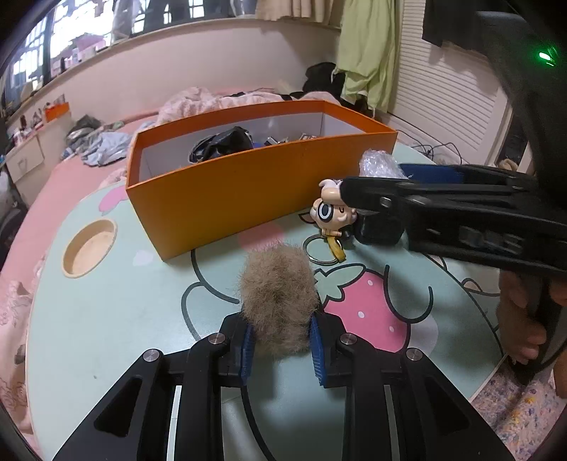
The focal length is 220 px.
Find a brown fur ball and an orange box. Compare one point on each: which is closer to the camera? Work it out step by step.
Brown fur ball: pixel (280, 294), depth: about 9.7 cm
Orange box: pixel (248, 192), depth: about 14.2 cm
Comparison: 9.7 < 14.2
Answer: brown fur ball
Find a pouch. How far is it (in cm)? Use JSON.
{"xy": [379, 231], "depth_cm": 15.1}
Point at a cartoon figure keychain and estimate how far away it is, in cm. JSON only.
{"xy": [331, 213], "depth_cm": 14.6}
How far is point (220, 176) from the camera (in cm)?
12.3
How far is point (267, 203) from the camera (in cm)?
15.9
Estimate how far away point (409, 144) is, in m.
0.813
